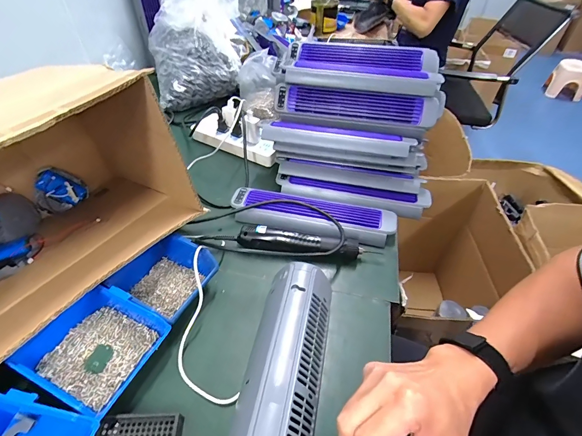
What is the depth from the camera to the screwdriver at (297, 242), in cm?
53.0
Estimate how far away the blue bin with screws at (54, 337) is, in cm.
38.3
